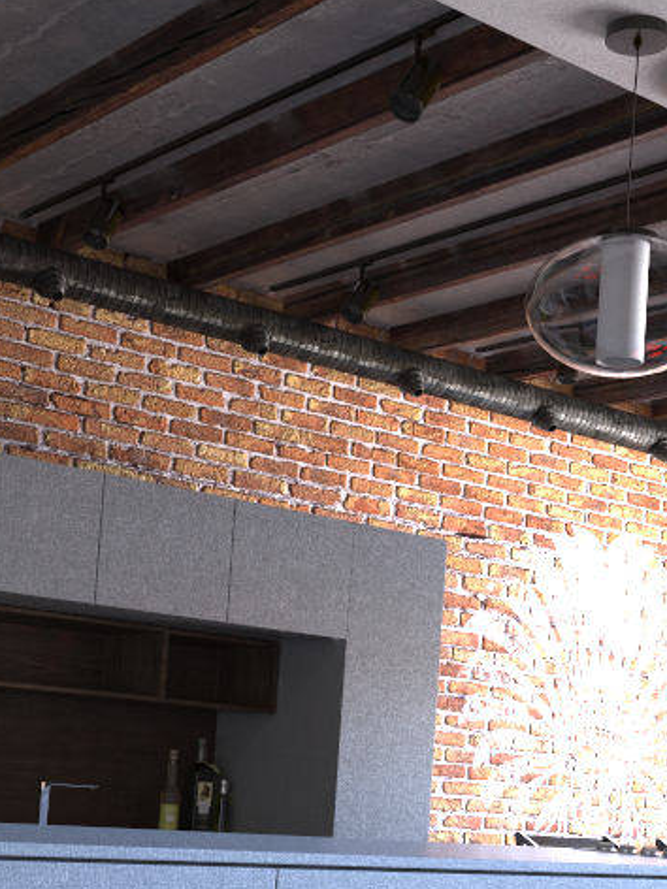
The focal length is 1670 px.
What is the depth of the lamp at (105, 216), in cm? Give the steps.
Endpoints: (116, 195), (92, 250)
Real size ≈ 18.1 cm
Size in the image = √((116 − 92)² + (250 − 195)²) = 60 px
Depth = focal length × real size / size in the image = 1670 × 18.1 / 60 = 503.8 cm
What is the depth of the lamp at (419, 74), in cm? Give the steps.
Endpoints: (423, 34), (391, 112)
Real size ≈ 19.8 cm
Size in the image = √((423 − 391)² + (112 − 34)²) = 84 px
Depth = focal length × real size / size in the image = 1670 × 19.8 / 84 = 393.6 cm
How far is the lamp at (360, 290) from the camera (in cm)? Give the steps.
Endpoints: (365, 265), (343, 319)
Real size ≈ 20.0 cm
Size in the image = √((365 − 343)² + (319 − 265)²) = 58 px
Depth = focal length × real size / size in the image = 1670 × 20.0 / 58 = 575.9 cm
